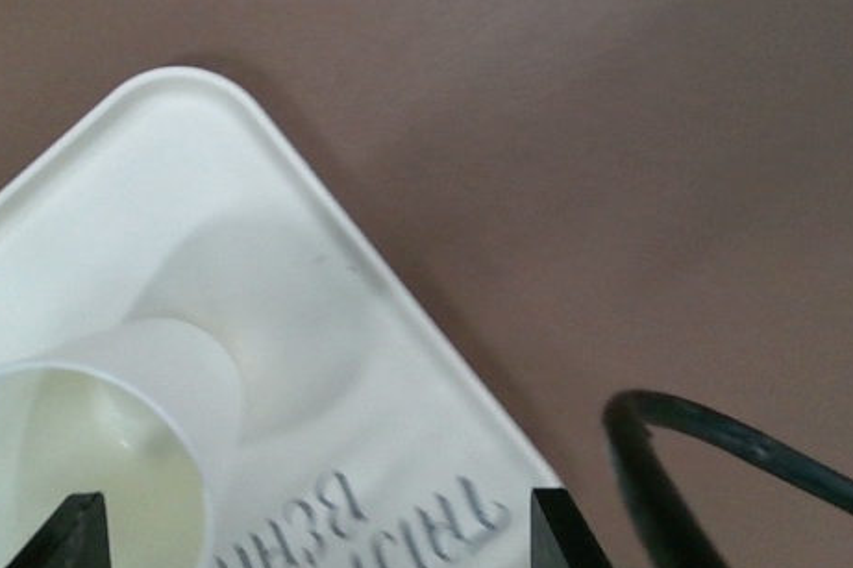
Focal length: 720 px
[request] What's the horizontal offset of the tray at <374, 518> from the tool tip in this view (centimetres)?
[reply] 1.5 centimetres right.
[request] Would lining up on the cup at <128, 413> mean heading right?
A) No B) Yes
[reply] A
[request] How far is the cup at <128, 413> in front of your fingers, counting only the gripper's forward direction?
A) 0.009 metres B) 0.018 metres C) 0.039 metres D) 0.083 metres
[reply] D
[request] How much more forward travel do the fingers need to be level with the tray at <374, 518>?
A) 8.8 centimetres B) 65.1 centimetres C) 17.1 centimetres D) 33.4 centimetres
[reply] A
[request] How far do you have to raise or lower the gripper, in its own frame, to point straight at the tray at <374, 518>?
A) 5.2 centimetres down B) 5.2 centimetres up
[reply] A
